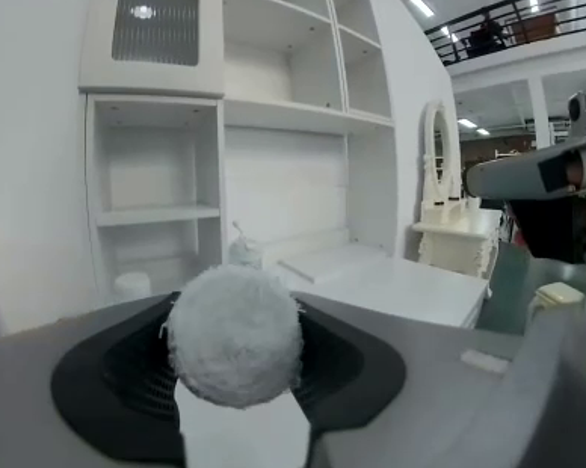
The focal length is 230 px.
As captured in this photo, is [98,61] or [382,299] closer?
[98,61]

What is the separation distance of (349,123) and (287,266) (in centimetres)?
53.3

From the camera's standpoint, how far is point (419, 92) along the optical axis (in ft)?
4.591

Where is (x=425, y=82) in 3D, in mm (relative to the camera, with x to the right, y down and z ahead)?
(1075, -1063, 1466)

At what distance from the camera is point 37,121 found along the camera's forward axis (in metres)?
0.291

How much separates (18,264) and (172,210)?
513 millimetres

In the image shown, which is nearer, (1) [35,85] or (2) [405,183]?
(1) [35,85]

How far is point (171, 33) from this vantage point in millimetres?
293

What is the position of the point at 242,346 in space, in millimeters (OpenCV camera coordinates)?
(-18, 46, 89)

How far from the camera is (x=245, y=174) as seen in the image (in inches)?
28.67

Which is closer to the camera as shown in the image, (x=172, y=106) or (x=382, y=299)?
(x=172, y=106)

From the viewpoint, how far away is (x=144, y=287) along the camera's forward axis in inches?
13.46

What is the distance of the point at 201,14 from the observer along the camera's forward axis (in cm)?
31.5

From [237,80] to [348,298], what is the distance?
746mm

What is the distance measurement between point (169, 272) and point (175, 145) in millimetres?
394

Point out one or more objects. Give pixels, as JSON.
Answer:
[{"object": "white fuzzy ball", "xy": [233, 334]}]

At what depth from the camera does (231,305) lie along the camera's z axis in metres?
0.092

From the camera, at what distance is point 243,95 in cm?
43.1
